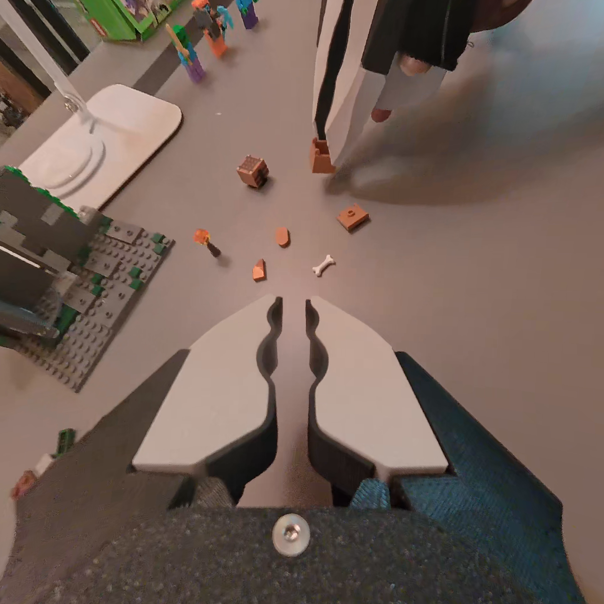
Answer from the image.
distance camera the grey table at column 487, row 311
6.3 in.
Range to the spot at column 57, row 69?
12.2 in.
Out of the spot at column 322, row 314 and the part-built model at column 27, row 252, which one is the farther away?
The part-built model at column 27, row 252.
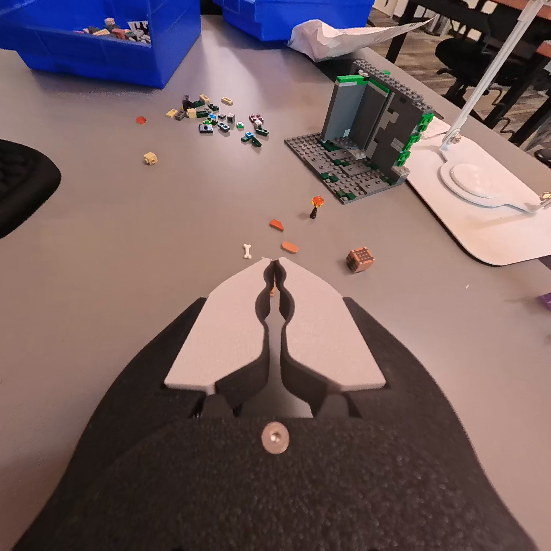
distance camera the grey Lego build at column 366, row 134
11.2 in.
Range to the brown cube at column 360, row 258?
7.7 in.
Out of the tan brick at column 150, row 158 and the orange tile at column 289, row 247, which one is the farther away?
The tan brick.
